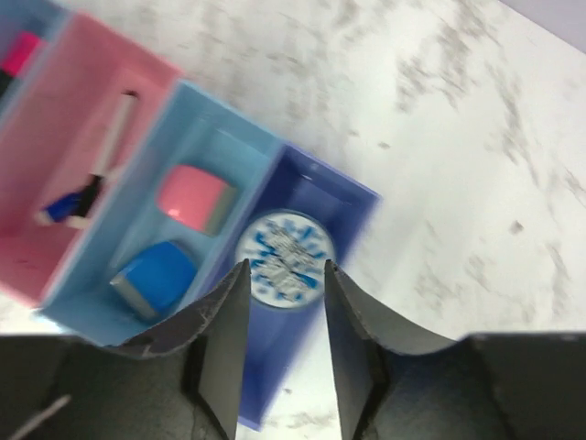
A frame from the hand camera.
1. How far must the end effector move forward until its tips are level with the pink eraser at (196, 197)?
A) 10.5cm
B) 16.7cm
A
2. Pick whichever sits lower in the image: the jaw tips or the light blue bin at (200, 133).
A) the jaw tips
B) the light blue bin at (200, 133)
A
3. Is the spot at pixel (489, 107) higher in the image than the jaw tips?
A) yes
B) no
A
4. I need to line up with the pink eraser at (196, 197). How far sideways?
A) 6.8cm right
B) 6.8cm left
B
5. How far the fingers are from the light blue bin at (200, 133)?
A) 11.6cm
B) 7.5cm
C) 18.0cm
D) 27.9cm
C
